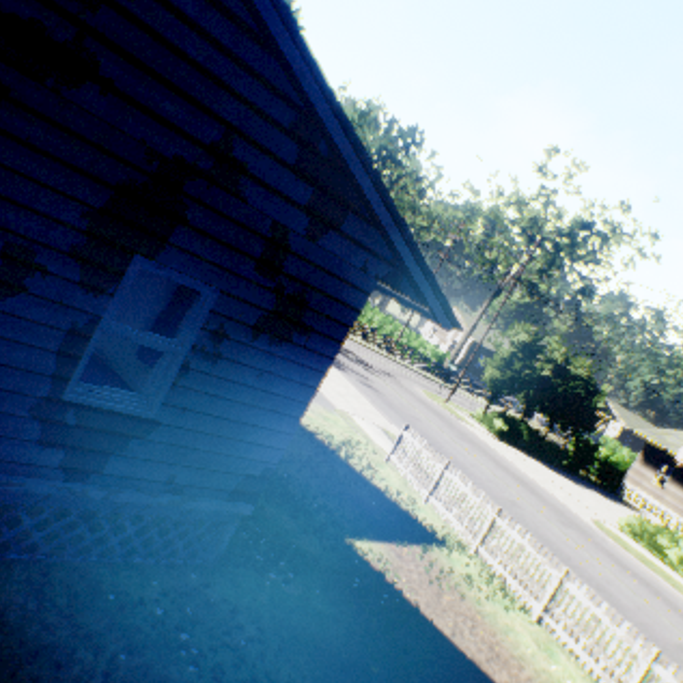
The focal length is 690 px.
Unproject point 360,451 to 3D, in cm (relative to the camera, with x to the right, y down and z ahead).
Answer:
(61, 322, 1984)

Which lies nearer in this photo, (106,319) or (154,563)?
(106,319)

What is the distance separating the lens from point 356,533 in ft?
43.5

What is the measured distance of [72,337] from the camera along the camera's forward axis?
22.3 ft

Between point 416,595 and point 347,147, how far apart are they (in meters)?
7.99

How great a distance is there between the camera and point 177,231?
276 inches

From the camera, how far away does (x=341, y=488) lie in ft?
51.1

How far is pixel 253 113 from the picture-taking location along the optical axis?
700cm

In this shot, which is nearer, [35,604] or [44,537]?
[35,604]

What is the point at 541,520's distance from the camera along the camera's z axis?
23.7 m

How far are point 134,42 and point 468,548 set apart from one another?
13.1 metres

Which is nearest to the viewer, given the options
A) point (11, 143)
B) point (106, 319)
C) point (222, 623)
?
point (11, 143)

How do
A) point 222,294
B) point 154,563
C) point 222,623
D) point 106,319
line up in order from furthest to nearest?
1. point 154,563
2. point 222,623
3. point 222,294
4. point 106,319

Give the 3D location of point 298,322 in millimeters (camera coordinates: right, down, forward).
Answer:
(-489, -211, 8450)

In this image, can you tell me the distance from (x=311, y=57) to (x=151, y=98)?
4.74ft

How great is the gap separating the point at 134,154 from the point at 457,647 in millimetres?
8550

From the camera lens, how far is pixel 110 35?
597 cm

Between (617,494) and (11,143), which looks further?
(617,494)

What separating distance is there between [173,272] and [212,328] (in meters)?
0.84

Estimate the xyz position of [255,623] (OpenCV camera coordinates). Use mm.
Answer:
(-1046, 3516, 8488)

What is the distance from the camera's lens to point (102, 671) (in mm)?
6497

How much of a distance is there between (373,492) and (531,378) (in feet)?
86.2

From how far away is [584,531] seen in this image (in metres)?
26.1
